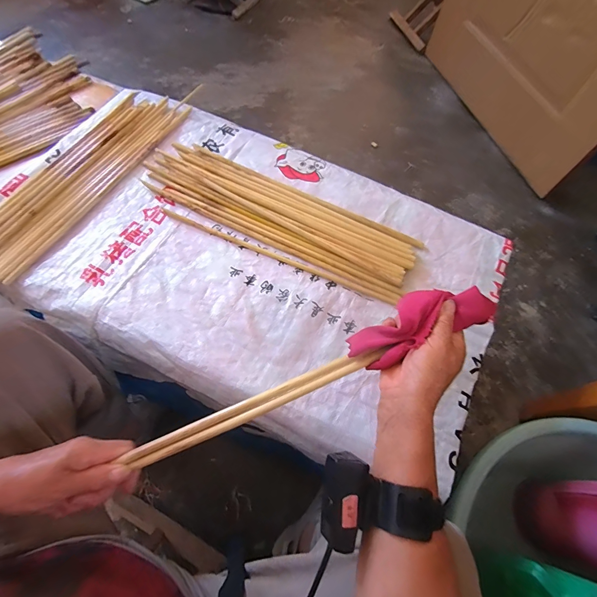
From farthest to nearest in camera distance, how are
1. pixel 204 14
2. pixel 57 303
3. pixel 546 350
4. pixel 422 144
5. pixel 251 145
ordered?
1. pixel 204 14
2. pixel 422 144
3. pixel 546 350
4. pixel 251 145
5. pixel 57 303

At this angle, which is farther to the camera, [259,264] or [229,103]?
[229,103]

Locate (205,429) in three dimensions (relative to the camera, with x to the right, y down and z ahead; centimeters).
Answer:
(-9.1, 12.8, 32.9)

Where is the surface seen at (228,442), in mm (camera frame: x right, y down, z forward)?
(-142, 293, 690)

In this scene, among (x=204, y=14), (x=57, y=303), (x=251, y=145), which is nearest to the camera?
(x=57, y=303)

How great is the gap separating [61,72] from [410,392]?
3.355ft

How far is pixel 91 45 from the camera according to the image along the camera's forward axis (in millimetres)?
1271

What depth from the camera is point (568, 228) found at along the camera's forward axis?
99.3cm

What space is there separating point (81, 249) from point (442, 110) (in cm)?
119.6

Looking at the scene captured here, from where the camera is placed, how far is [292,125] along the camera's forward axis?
3.690 feet

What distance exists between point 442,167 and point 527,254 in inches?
14.00

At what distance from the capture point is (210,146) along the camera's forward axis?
2.140 ft

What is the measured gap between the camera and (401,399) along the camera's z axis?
11.90 inches

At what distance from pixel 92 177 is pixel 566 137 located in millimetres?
1108

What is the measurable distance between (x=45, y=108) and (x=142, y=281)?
1.791 feet

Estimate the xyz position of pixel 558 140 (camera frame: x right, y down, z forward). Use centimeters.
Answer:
(69.3, -42.1, 90.2)

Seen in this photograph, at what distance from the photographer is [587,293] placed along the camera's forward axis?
93.4 centimetres

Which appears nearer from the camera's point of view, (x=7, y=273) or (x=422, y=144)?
(x=7, y=273)

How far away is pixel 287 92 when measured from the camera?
1.174m

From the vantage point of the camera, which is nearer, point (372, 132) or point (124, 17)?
point (372, 132)

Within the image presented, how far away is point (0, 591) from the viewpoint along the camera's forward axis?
0.216 metres

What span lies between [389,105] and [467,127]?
0.274 metres

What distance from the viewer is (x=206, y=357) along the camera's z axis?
1.551 ft
